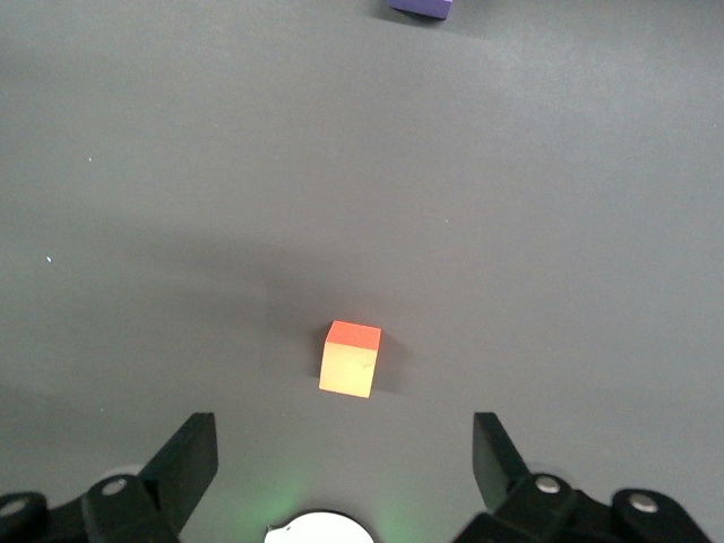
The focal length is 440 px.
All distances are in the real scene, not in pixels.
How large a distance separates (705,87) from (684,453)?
436mm

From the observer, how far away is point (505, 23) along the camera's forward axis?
1.430 ft

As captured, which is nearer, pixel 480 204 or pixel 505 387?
pixel 480 204

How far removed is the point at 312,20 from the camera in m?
0.452

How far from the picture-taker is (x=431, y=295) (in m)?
0.524

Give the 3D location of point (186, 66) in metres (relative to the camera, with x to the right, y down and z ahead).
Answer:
(-0.196, -0.227, 0.476)

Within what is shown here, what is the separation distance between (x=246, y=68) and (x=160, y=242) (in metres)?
0.232

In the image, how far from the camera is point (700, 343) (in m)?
0.509

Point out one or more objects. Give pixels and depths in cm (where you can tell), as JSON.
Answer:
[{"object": "orange block", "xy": [350, 359], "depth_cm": 49.3}, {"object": "purple block", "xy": [422, 8]}]

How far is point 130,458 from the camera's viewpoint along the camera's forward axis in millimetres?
639

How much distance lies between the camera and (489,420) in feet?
0.449

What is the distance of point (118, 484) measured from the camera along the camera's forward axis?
108 mm

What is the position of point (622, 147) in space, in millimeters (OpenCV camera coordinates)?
(272, -133, 458)

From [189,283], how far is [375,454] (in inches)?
13.19

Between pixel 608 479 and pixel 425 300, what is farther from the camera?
pixel 608 479

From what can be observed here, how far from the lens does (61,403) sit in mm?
623

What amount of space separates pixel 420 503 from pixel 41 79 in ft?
2.349

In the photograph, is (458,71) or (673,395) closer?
(458,71)
